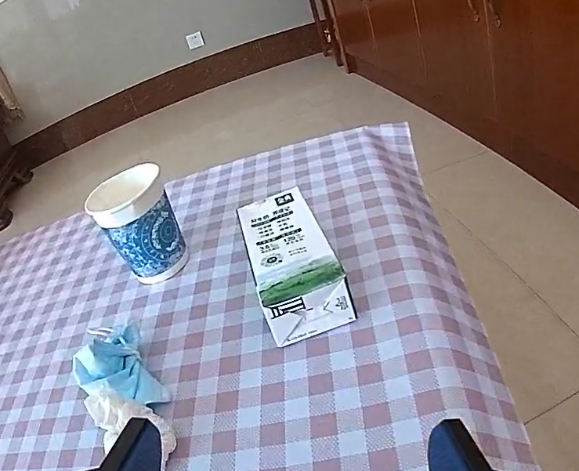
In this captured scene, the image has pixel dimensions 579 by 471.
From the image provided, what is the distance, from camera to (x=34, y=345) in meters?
0.383

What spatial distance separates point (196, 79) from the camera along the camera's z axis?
8.396 ft

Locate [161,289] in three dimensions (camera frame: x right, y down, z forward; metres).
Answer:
(-0.106, 0.043, 0.387)

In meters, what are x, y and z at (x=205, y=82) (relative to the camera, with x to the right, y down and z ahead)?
(-0.463, -0.863, 2.580)

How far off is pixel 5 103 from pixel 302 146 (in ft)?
7.855

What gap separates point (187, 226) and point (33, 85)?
243.0 centimetres

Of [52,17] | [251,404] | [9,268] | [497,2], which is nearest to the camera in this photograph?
[251,404]

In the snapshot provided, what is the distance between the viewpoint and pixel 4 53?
2169mm

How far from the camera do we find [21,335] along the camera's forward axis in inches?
15.75

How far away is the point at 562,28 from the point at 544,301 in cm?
56.2

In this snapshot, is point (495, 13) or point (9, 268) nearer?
point (9, 268)

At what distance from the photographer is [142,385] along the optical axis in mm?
285

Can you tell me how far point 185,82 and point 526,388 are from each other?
2.370 m

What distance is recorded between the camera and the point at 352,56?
2100 millimetres

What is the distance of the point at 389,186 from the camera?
421 millimetres

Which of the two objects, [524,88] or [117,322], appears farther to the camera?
[524,88]

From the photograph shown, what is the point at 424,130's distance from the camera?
1.513m

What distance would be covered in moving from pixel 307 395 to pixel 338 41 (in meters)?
2.187

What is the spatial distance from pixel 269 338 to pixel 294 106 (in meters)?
1.809

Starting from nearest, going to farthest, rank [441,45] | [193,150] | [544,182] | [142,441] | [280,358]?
[142,441] < [280,358] < [544,182] < [441,45] < [193,150]

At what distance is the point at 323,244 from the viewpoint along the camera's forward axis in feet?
1.012

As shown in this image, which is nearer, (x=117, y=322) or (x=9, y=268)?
(x=117, y=322)

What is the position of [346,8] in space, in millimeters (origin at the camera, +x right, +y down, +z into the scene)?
(237, -974, 1882)
